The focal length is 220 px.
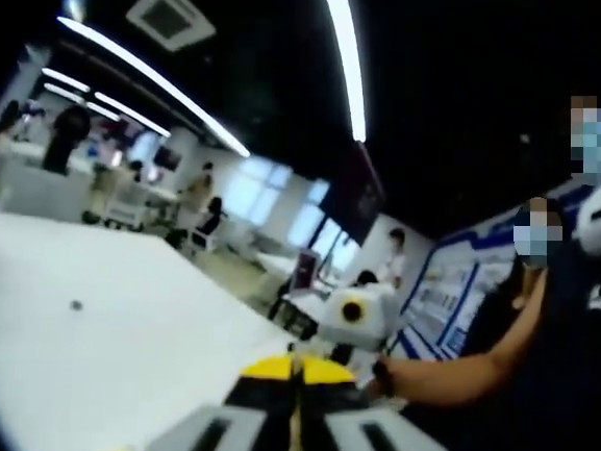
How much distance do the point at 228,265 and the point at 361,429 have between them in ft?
13.137

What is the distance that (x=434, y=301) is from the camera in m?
2.420

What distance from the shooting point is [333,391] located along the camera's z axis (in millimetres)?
64

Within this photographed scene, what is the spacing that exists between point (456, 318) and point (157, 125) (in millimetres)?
6663

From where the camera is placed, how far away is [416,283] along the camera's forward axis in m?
3.718

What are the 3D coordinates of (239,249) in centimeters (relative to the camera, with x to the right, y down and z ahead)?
(-133.9, 50.7, 461.9)

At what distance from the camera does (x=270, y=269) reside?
2.154 m

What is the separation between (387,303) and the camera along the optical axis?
22.2 cm

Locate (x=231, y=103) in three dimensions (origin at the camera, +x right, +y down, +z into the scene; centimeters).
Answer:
(-126.0, -232.9, 351.2)

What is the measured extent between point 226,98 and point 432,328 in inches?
188.13

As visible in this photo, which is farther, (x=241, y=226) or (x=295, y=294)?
(x=241, y=226)

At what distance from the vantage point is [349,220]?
1.039m

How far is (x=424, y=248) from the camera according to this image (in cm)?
387.9

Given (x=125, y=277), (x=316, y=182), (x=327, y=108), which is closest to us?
(x=125, y=277)

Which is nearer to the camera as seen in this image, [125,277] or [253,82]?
[125,277]

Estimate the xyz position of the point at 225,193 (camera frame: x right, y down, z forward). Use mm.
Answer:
(-1774, -798, 4973)

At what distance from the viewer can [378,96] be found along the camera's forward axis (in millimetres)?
2033

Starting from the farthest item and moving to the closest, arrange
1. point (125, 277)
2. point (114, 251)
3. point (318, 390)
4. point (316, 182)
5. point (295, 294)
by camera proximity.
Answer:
point (316, 182) → point (295, 294) → point (114, 251) → point (125, 277) → point (318, 390)

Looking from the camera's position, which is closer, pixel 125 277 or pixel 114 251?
pixel 125 277

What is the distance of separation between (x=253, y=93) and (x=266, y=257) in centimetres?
264.3

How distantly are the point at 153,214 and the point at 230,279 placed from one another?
186.8 centimetres

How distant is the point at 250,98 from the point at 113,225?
9.320ft

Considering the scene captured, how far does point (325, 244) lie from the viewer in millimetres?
4267
